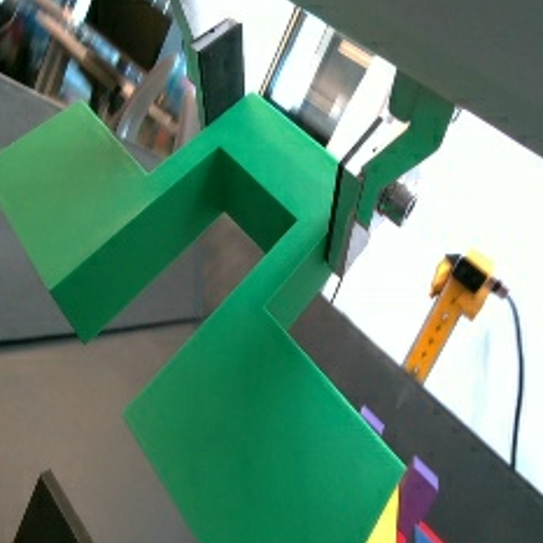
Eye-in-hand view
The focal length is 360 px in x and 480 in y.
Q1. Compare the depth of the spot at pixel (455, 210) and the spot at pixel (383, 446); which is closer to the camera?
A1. the spot at pixel (383, 446)

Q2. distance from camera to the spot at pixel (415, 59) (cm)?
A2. roughly 7.3 cm

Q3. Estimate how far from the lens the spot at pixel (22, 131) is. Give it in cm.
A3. roughly 37.8 cm

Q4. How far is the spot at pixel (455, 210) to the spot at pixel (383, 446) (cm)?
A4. roughly 66.2 cm

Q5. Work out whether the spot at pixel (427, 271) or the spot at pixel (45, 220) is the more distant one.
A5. the spot at pixel (427, 271)

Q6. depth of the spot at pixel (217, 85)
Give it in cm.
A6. roughly 14.9 cm

